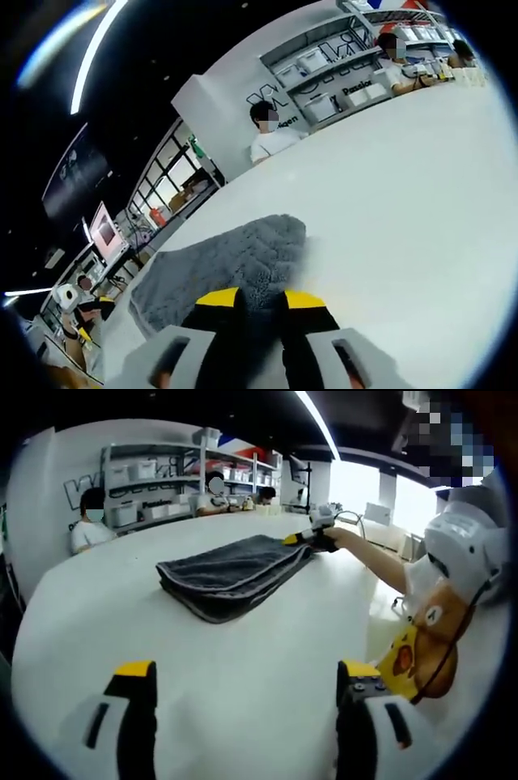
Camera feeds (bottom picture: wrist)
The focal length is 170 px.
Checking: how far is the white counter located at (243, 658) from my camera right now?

Roughly 17.8 centimeters.

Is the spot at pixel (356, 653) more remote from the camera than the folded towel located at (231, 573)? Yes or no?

No.

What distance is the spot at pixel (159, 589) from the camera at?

That's 29.6 centimeters.

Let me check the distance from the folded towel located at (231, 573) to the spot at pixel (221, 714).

Roughly 21.2 centimeters.

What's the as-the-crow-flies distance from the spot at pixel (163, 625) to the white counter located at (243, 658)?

Around 12.6 centimeters.

